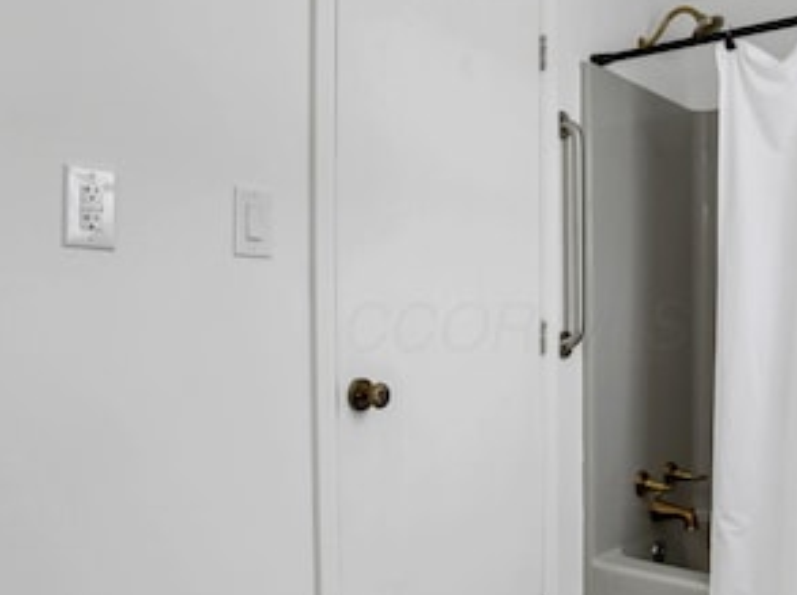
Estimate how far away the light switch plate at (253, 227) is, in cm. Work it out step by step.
Edges: (253, 188), (252, 258)
Physical span: about 12.8 cm
Span in pixels = sqrt((253 - 252)^2 + (258 - 188)^2) = 70 px
Focal length: about 790 px
Distance from the camera = focal length * physical span / span in pixels = 790 * 12.8 / 70 = 144.5 cm
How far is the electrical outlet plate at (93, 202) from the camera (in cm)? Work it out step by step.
Edges: (90, 166), (89, 249)
Physical span: about 12.8 cm
Span in pixels = sqrt((90 - 89)^2 + (249 - 166)^2) = 83 px
Distance from the camera = focal length * physical span / span in pixels = 790 * 12.8 / 83 = 121.8 cm
